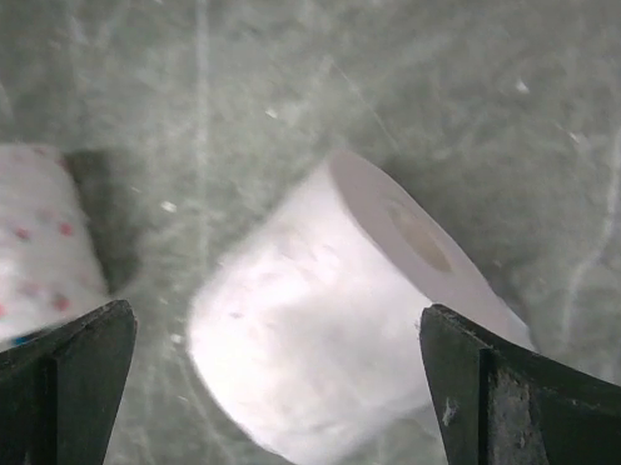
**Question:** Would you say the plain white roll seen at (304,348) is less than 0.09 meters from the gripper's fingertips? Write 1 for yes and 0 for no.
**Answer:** 1

